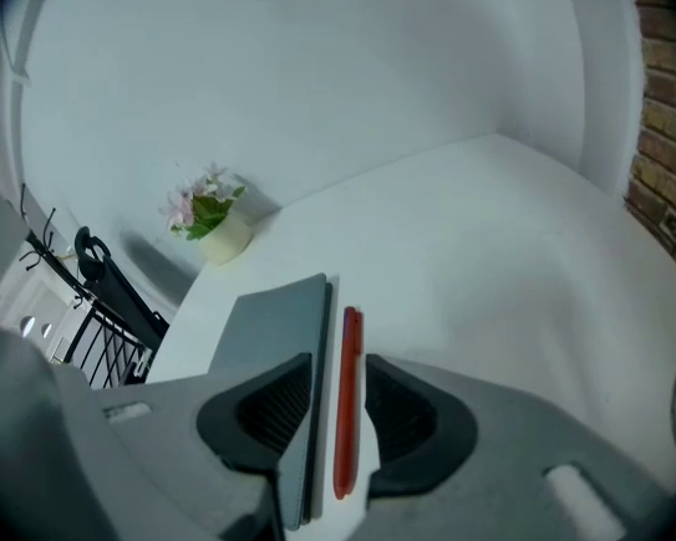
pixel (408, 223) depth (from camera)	0.227 meters
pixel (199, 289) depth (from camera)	0.393 meters
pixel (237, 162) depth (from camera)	0.390 meters
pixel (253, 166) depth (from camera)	0.398 meters
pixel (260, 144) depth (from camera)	0.362 meters
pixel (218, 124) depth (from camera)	0.321 meters
